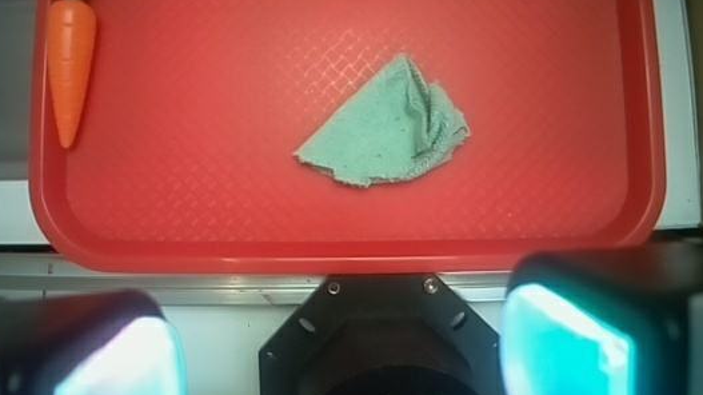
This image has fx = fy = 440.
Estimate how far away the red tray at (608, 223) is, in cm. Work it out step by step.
Real size ≈ 40.4 cm
Opposite edges: (35, 54), (655, 54)
Size in pixels = 655 - 35 = 620 px
Distance from the camera = focal length * real size / size in pixels = 440 * 40.4 / 620 = 28.7 cm
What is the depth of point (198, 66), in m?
0.29
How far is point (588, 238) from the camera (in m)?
0.28
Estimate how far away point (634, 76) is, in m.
0.29
